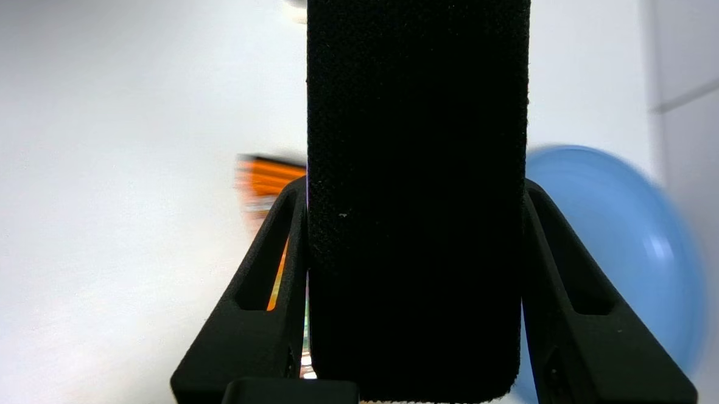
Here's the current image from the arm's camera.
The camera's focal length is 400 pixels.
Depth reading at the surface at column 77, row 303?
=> About 22.7 cm.
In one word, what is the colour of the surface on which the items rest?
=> White
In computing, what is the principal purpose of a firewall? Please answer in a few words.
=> Filtering network traffic
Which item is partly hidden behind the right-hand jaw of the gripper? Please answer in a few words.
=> A round blue dish
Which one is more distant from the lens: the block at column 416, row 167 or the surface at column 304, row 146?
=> The surface at column 304, row 146.
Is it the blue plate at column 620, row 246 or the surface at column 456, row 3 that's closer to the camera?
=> The surface at column 456, row 3.
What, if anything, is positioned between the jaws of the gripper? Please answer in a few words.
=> A black, textured rectangular object
